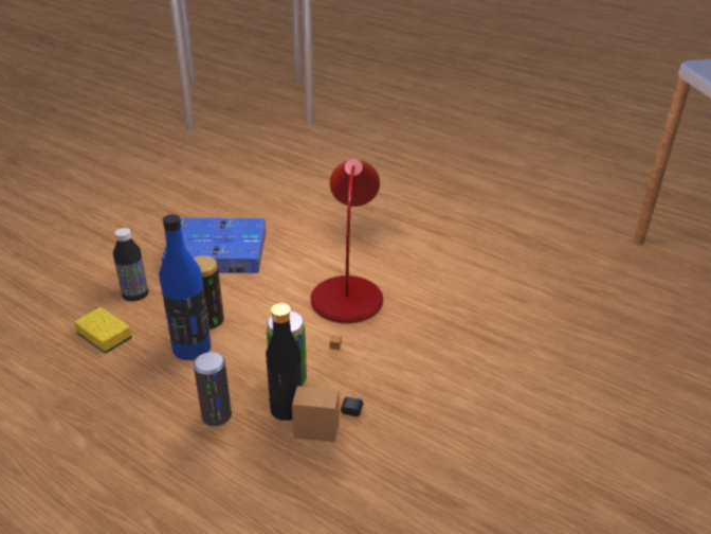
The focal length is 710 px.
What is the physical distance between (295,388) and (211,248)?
1.747 ft

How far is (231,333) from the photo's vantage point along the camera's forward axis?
1.47 metres

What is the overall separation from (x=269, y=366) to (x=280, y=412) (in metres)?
0.10

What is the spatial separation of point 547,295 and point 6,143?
164.9cm

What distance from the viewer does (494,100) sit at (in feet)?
8.30

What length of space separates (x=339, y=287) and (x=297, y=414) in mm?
423

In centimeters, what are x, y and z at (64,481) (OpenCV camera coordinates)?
(-47.1, 34.7, 116.9)

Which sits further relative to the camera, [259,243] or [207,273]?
[259,243]

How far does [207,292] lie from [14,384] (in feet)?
1.27

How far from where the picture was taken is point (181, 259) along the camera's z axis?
129.1 centimetres

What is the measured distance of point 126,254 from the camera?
58.66 inches

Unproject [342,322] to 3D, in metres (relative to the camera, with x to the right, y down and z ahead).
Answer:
(-0.028, 0.117, 1.493)

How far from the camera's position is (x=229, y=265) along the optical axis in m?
1.63

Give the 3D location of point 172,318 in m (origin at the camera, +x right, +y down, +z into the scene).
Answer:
(-0.342, 0.096, 1.348)

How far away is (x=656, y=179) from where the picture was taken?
65.21 inches

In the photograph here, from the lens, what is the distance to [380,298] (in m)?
1.54

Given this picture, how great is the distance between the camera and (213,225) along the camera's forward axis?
173.4 centimetres

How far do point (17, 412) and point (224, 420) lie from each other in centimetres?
37.3

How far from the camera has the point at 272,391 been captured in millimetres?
1247
